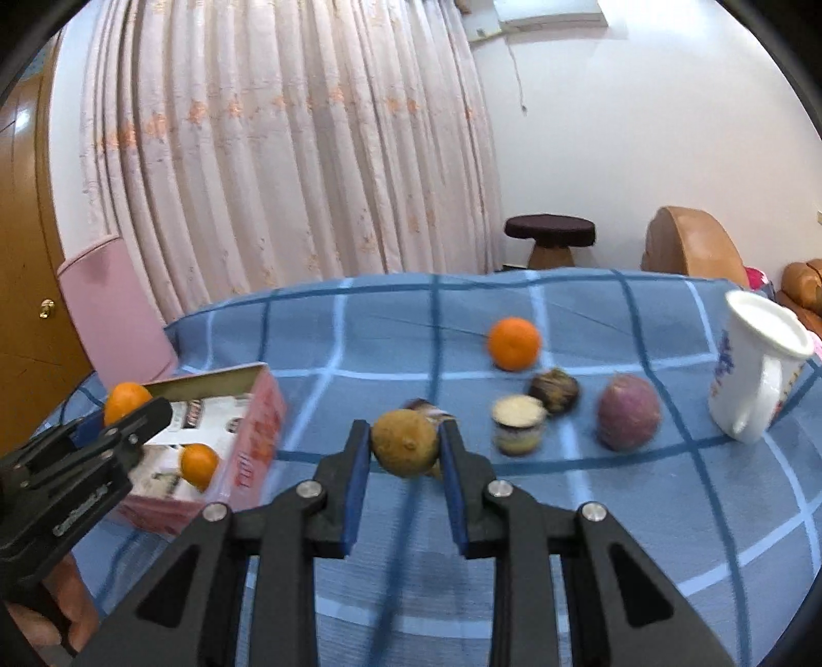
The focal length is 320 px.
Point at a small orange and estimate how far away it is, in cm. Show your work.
Position in the image: (515, 341)
Endpoints: (514, 317), (514, 371)
Apparent size = 371 - 317 = 54 px
Actual size ~ 4.7 cm
Distance from the camera = focal length * actual size / apparent size = 320 * 4.7 / 54 = 27.9 cm
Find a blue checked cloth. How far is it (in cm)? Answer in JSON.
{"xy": [400, 598], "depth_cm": 12.4}
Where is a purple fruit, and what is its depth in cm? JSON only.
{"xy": [629, 417], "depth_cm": 15.2}
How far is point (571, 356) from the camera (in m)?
0.269
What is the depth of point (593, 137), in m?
1.534
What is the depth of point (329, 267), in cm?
132.9
